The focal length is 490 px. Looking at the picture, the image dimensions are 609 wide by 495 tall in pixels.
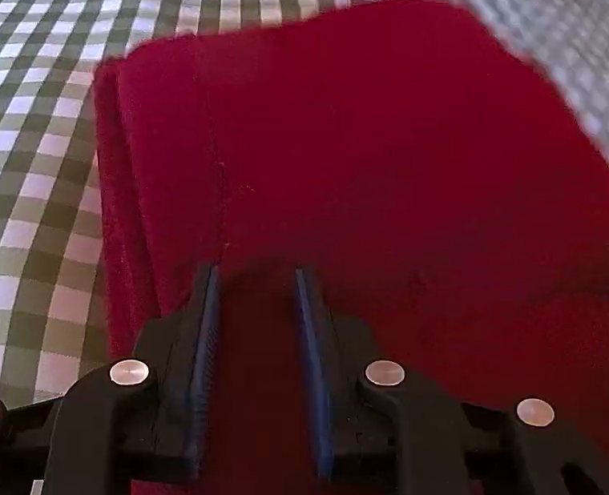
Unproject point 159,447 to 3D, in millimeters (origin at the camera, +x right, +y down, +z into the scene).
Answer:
(-21, 31, 68)

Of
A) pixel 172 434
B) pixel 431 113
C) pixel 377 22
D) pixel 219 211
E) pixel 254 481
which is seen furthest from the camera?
pixel 377 22

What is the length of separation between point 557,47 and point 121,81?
0.381 m

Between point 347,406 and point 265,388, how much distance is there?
0.036m

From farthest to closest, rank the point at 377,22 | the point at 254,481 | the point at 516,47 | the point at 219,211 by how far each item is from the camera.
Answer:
the point at 516,47
the point at 377,22
the point at 219,211
the point at 254,481

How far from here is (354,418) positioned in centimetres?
7.7

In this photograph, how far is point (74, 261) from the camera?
16.8cm

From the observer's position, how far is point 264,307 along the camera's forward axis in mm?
122

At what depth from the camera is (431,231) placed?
14.8 cm

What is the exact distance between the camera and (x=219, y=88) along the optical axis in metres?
0.161

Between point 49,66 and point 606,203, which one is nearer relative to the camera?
point 606,203

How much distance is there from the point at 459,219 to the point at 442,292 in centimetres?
2.9

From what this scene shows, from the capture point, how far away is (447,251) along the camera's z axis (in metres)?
0.145

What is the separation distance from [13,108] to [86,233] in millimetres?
96

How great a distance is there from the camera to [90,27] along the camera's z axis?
0.869 ft

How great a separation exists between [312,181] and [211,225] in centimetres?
3.4

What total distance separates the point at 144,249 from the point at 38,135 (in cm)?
11.8

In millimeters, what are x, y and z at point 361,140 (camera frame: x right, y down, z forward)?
(19, -35, 161)

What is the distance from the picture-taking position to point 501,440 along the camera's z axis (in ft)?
0.236

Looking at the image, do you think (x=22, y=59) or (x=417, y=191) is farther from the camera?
(x=22, y=59)

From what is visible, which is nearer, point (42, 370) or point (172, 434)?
point (172, 434)

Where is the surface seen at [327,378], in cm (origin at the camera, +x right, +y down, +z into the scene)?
(0.4, 2.3, 8.4)

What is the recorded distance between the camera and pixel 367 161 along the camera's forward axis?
0.157m
